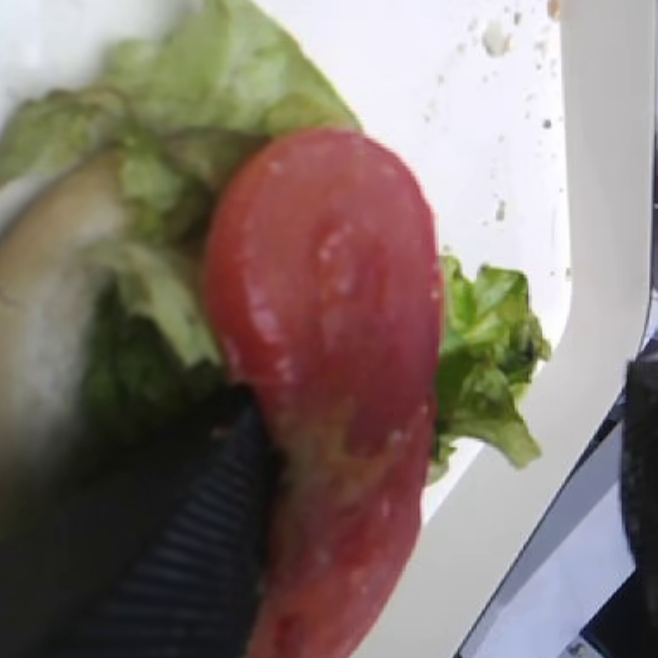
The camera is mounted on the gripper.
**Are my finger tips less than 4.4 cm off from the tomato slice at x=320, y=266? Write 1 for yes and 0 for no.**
1

